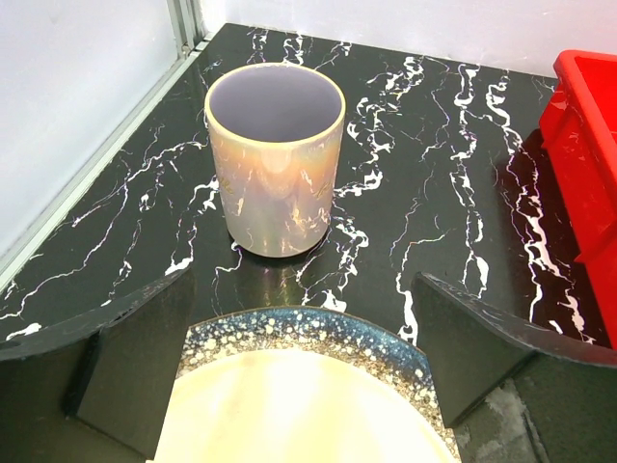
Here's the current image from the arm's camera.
Only counting the approach direction, the speckled plate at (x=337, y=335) is forward of the fingertip plane by 0.03 meters.
Measured sideways from the fingers, the position of the speckled plate is 0.02 meters to the right.
In the left-right direction, the red bin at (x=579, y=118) is displaced from the claw by 0.23 meters to the right.
The distance separating the mauve cup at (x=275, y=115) from the fingertips is 0.17 meters.
